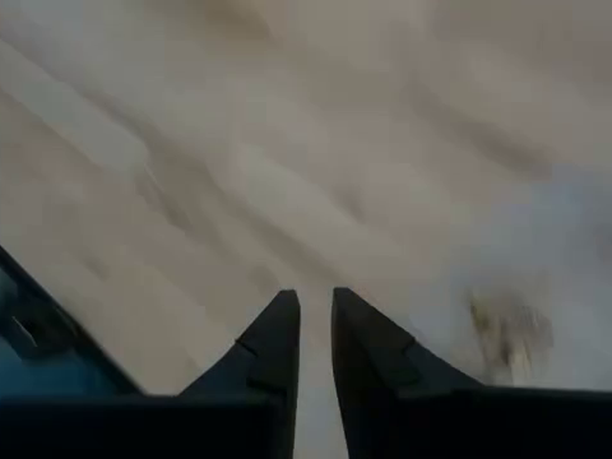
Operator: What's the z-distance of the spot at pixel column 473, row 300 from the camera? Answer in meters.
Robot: Somewhere near 0.286 meters.
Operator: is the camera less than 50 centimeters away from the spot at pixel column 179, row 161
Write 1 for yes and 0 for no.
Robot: 1
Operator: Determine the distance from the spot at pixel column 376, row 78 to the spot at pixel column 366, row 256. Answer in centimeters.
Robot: Straight line: 13.1 centimeters.
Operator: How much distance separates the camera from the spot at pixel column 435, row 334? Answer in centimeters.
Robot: Somewhere near 29.4 centimeters.
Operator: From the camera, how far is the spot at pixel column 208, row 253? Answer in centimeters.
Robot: It's about 35.2 centimeters away.
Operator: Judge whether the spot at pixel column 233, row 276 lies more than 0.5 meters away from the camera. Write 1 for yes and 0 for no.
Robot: 0
